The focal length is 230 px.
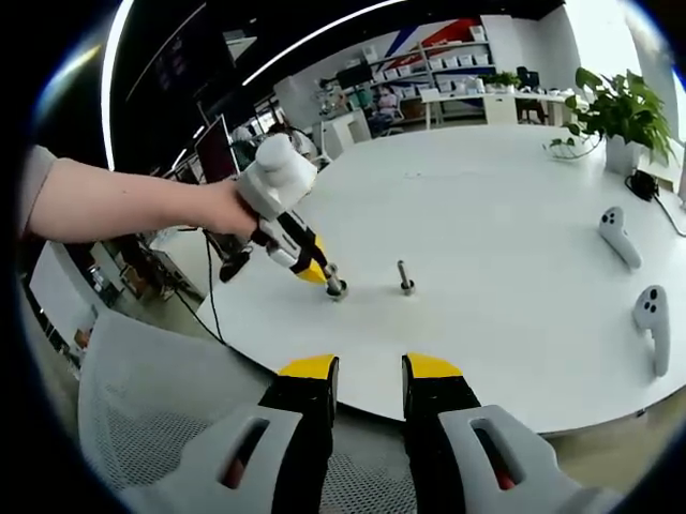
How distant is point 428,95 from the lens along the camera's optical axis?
2.25m

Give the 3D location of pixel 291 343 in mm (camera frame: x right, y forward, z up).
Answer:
(-112, 328, -137)

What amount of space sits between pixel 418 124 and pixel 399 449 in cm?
541.7

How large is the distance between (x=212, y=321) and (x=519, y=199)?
74.6cm

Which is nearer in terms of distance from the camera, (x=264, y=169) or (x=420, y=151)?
(x=264, y=169)

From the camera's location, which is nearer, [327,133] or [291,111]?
[327,133]

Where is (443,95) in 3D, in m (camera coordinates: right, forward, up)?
(1.068, 2.295, 2.126)

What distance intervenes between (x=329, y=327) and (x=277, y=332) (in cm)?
10.1

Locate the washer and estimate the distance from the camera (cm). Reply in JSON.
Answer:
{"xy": [337, 287], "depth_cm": 34.8}

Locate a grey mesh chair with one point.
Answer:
(150, 418)

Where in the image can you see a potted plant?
(622, 107)

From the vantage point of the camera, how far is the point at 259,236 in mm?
239

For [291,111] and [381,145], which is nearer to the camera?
[381,145]

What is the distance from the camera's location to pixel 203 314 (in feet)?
1.56

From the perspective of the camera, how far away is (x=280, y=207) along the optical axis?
0.22 m

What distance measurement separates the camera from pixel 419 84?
409.5cm

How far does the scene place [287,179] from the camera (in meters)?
0.20

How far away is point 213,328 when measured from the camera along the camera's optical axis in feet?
1.38

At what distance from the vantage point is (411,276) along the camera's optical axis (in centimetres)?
34.8

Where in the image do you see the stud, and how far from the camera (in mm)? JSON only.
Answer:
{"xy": [405, 278], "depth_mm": 309}

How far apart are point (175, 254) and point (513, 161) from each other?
7.655 feet
